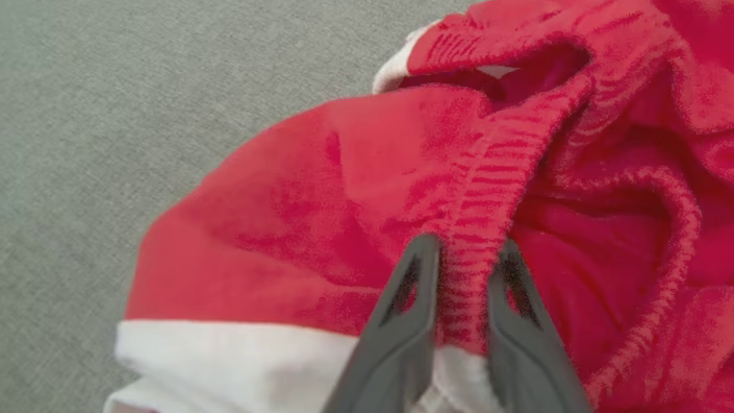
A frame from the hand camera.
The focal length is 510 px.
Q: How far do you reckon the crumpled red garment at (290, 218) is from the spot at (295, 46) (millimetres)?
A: About 126 mm.
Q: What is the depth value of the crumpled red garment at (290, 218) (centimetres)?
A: Depth: 12.5 cm.
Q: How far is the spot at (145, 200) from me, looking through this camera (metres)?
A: Roughly 0.198 m.
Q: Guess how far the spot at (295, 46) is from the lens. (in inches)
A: I'd say 8.9 in.
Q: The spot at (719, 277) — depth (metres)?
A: Around 0.108 m.
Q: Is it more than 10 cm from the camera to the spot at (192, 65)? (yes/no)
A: yes
